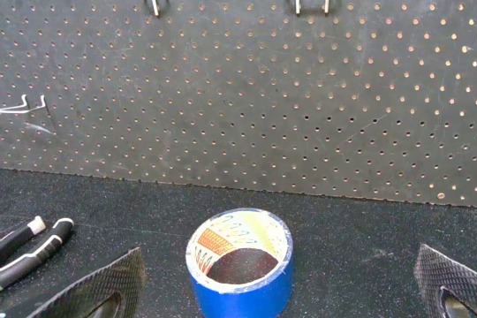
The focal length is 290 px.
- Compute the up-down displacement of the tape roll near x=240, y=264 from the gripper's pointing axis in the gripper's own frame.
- 15.1 cm down relative to the gripper axis.
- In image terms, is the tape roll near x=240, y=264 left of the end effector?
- Yes.
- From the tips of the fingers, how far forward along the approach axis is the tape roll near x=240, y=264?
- 12.9 cm ahead.
